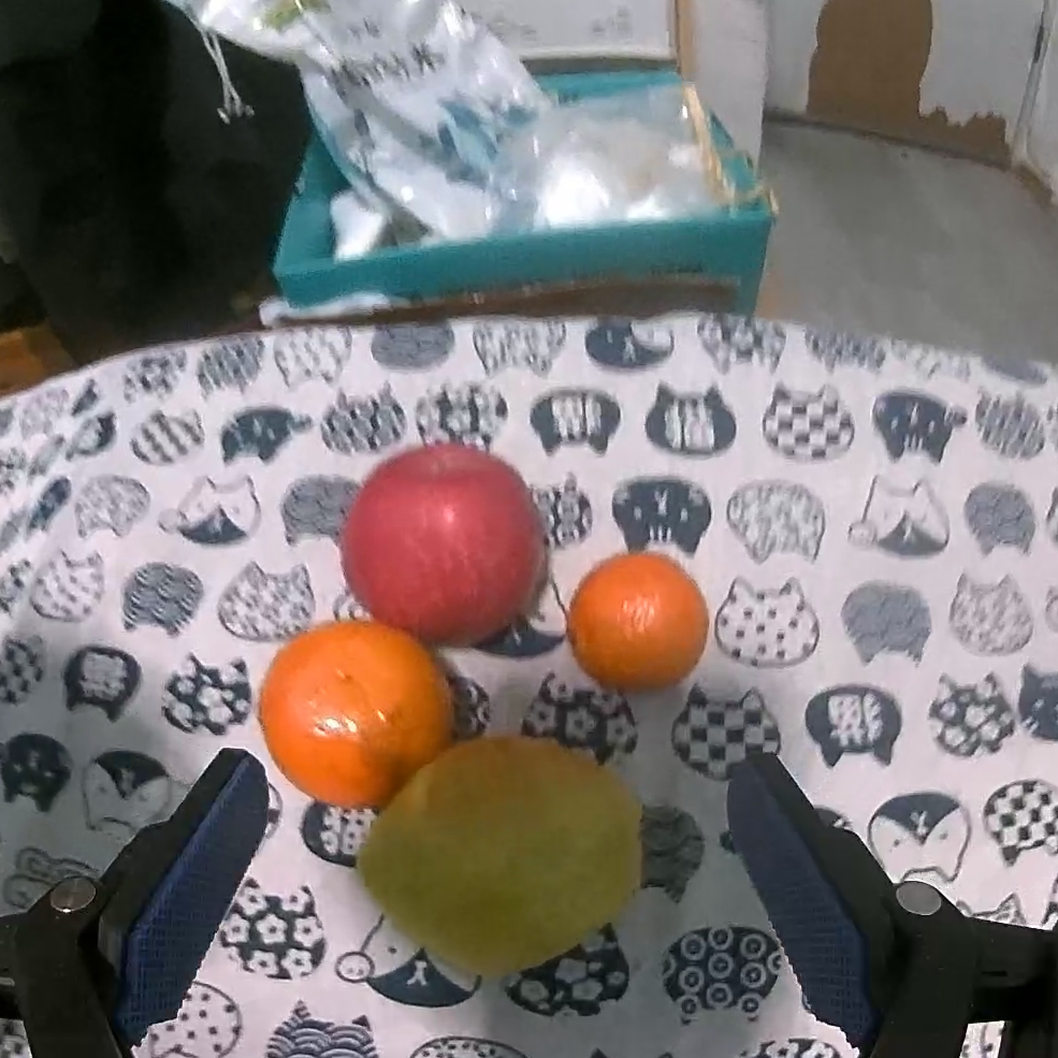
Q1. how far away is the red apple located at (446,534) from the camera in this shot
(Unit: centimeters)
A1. about 20.6 centimeters

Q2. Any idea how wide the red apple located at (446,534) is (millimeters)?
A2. about 68 millimeters

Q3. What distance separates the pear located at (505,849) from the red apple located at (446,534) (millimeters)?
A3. about 97 millimeters

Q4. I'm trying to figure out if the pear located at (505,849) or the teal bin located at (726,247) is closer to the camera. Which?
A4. the pear

